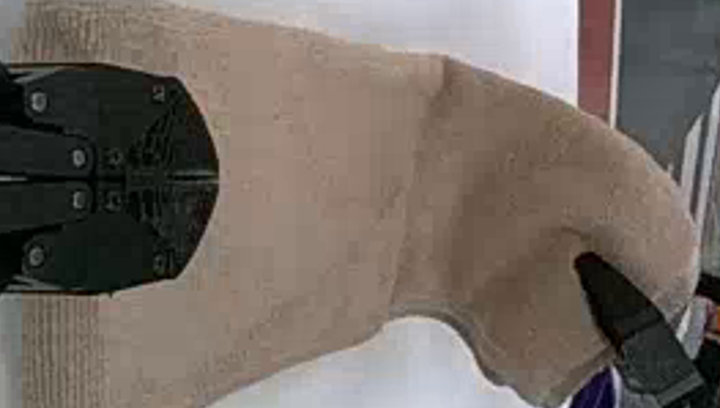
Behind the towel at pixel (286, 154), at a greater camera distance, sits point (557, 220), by 53mm.
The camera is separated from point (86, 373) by 227mm.
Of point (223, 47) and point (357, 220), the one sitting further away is point (357, 220).
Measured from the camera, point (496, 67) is 427mm away.
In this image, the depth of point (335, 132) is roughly 289mm.
